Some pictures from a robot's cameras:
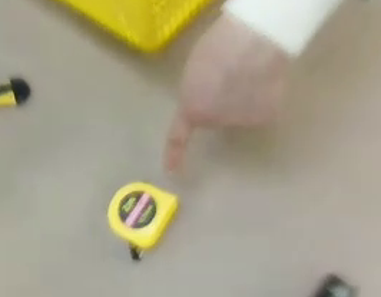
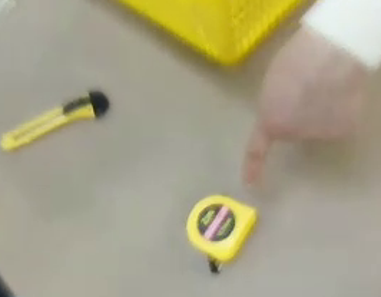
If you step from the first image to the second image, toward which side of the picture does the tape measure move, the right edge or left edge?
right edge
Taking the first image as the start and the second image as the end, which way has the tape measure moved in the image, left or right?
right
